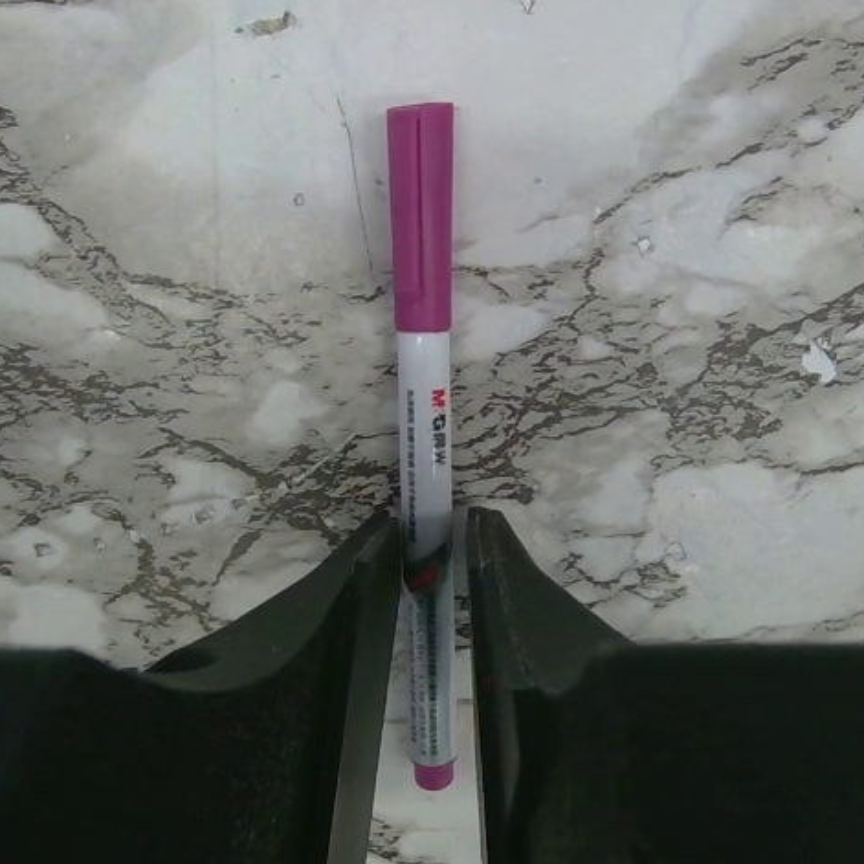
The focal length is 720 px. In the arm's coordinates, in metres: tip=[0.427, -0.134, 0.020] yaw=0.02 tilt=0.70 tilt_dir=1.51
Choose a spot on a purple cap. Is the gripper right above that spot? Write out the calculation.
Purple cap: at (417, 131)
Where the gripper would land: (432, 524)
Offset right in the image ≈ -0.002 m
Offset up in the image ≈ 0.074 m
Image right, in the arm's axes = (cos(yaw), sin(yaw)) = (cos(0.02), sin(0.02)) = (1.000, 0.020)
Image up, in the arm's axes = (-sin(yaw), cos(yaw)) = (-0.020, 1.000)
Move = offset right × image right + offset up × image up = -0.002 × (1.000, 0.020) + 0.074 × (-0.020, 1.000) = (-0.003, 0.074) m
Target = tip + move = (0.427, -0.134) + (-0.003, 0.074) = (0.424, -0.060) m
Distance to move = √((-0.003)² + 0.074²) = 0.074 m
Lined up (within 0.02 m)? 0.074 ≥ 0.02, so no
